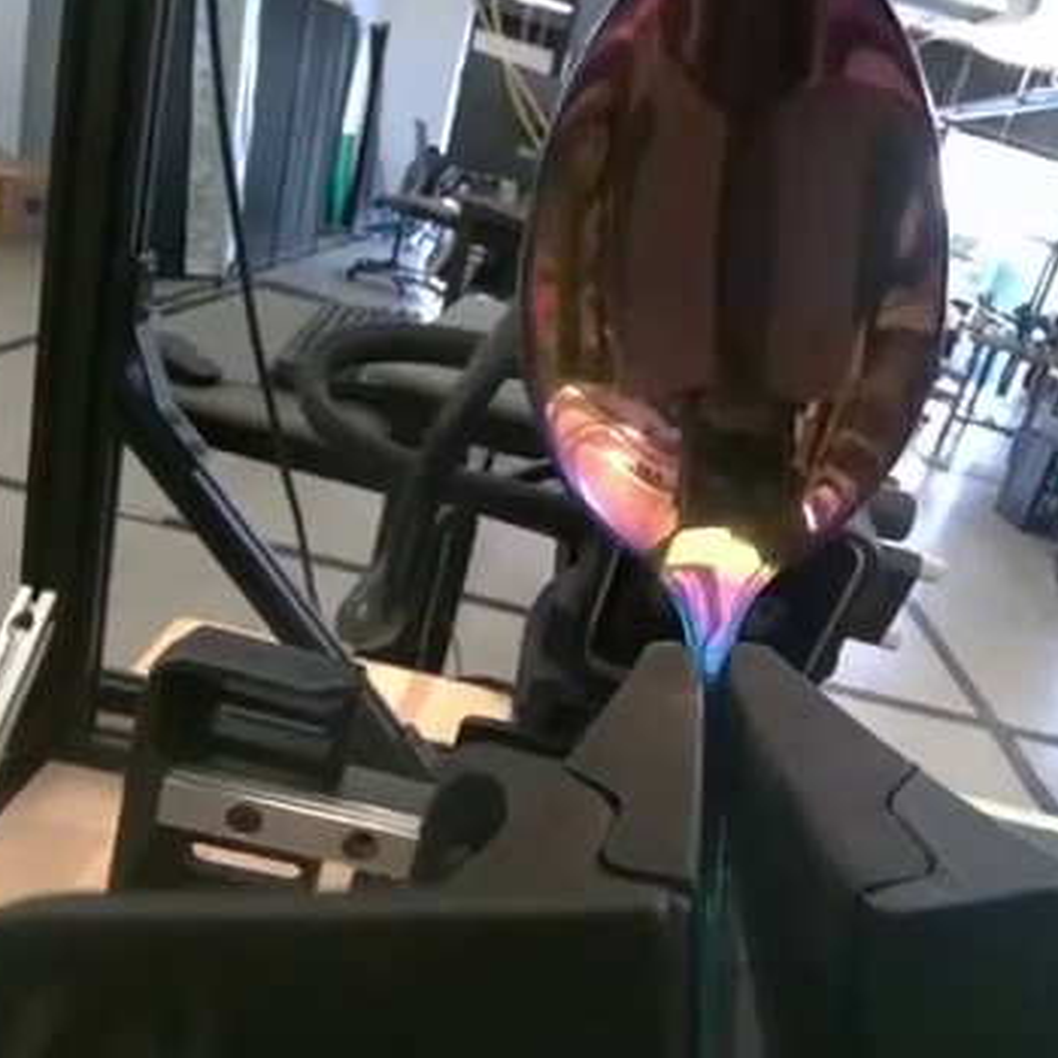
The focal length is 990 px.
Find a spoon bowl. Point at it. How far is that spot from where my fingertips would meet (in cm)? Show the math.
Where the fingertips would meet: at (721, 684), depth: about 10.9 cm
Spoon bowl: at (732, 256), depth: about 11.2 cm
Forward = object depth - fingertip depth = 11.2 - 10.9 = 0.3 cm
Right of the fingertips: about 0.2 cm
Down from the fingertips: about -4.8 cm
Distance = sqrt(forward^2 + right^2 + down^2) = sqrt(0.3^2 + 0.2^2 + (-4.8)^2) = 4.8 cm
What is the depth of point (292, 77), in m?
5.203
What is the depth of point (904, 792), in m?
0.070
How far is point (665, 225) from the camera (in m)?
0.112
